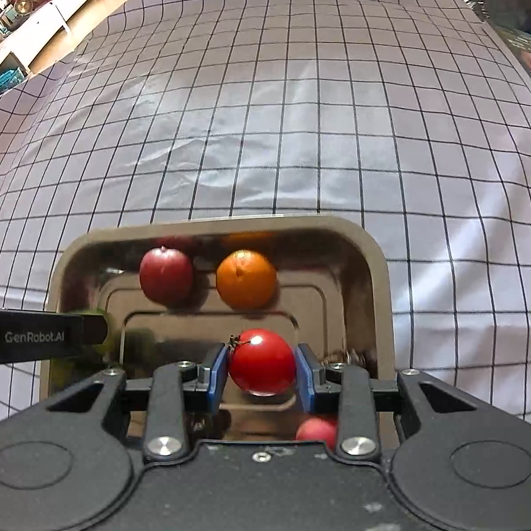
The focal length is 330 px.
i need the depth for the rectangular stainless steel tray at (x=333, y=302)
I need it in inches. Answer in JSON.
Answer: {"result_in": 9.2}
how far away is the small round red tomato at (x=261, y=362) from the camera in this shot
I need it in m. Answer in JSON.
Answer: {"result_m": 0.131}
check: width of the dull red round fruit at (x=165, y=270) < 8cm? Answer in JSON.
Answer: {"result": true}
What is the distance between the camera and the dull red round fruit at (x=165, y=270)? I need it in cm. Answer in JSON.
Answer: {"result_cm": 22.1}
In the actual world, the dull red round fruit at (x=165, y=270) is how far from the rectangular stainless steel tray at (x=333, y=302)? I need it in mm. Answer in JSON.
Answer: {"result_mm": 120}
